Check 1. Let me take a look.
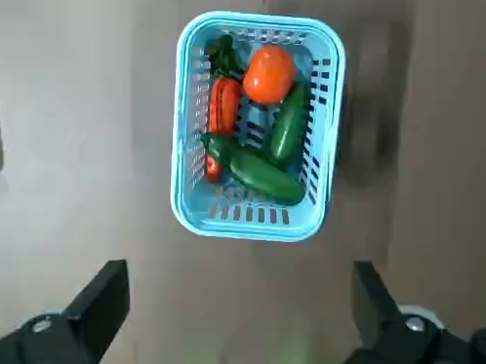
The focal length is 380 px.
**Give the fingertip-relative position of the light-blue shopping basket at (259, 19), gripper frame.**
0.3 centimeters right; 15.2 centimeters up; 30.0 centimeters forward.

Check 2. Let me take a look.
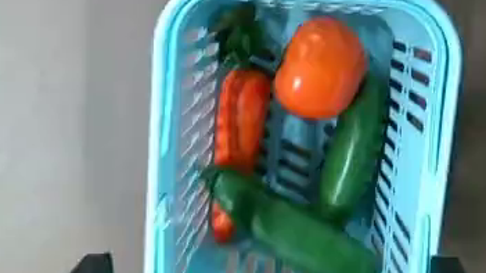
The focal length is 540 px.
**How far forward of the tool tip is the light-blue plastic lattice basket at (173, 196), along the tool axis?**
About 21.5 centimeters.

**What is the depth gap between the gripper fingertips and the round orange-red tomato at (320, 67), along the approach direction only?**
About 26.8 centimeters.

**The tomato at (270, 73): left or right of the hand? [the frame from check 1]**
Right.

